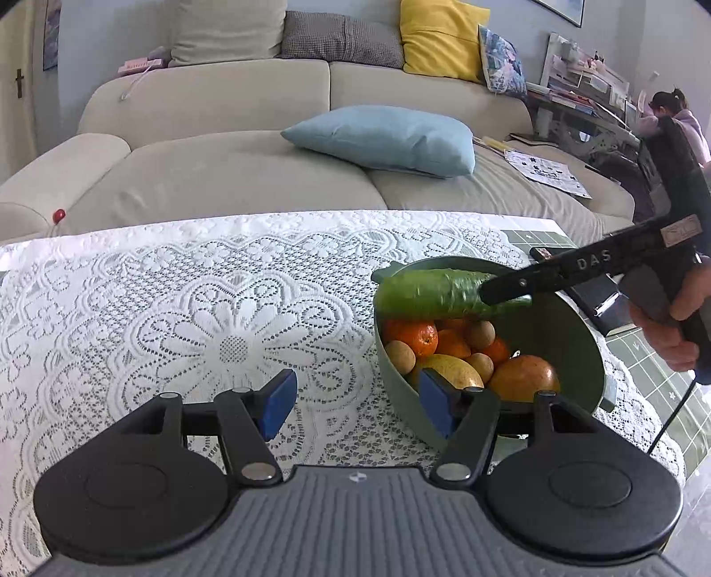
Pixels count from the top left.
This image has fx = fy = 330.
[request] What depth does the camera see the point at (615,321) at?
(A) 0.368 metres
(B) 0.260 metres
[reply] A
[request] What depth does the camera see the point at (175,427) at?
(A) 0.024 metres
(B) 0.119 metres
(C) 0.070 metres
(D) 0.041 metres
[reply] C
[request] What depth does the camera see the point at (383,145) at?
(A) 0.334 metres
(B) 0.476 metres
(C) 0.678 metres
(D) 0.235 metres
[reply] C
